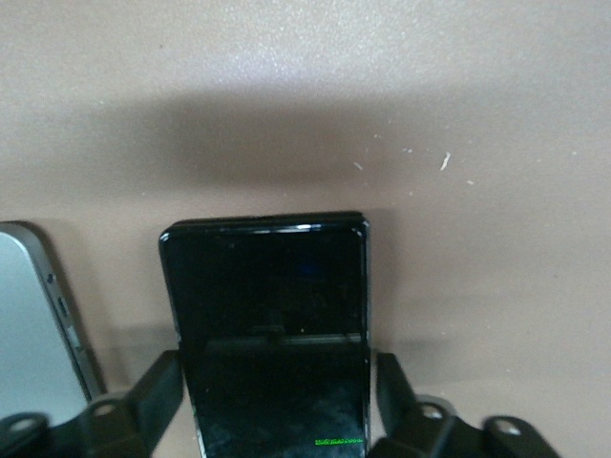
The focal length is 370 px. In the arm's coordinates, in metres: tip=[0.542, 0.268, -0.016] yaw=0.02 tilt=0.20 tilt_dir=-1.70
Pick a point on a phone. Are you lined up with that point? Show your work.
Phone: at (268, 316)
Spot straight below the gripper: (283, 364)
Error right in the image ≈ -0.002 m
Error up in the image ≈ 0.040 m
Image right, in the arm's axes = (cos(yaw), sin(yaw)) = (cos(0.02), sin(0.02)) = (1.000, 0.020)
Image up, in the arm's axes = (-sin(yaw), cos(yaw)) = (-0.020, 1.000)
Move = error right × image right + error up × image up = -0.002 × (1.000, 0.020) + 0.040 × (-0.020, 1.000) = (-0.003, 0.040) m
New position = tip + move = (0.542, 0.268) + (-0.003, 0.040) = (0.539, 0.308) m
Distance to move = √((-0.003)² + 0.040²) = 0.040 m
Lined up (within 0.02 m)? 0.040 ≥ 0.02, so no
